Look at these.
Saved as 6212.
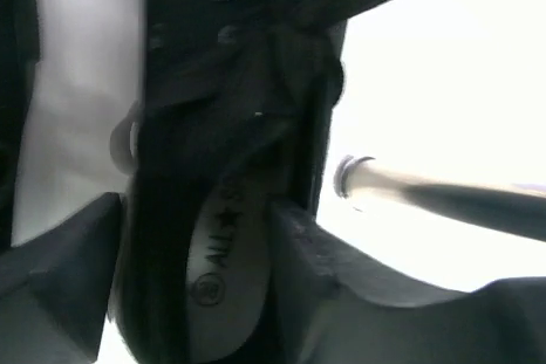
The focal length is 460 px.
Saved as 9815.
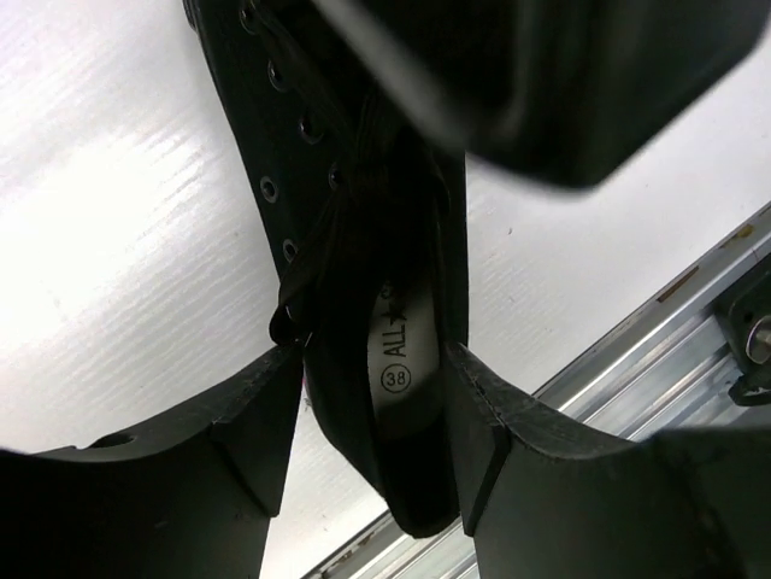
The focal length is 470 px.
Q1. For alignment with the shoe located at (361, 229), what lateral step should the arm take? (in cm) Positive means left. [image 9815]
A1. 0.2

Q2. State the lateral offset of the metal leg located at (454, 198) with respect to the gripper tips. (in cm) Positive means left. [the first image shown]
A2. -9.1

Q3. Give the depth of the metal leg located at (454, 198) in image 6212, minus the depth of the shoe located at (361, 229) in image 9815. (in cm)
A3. 2.4

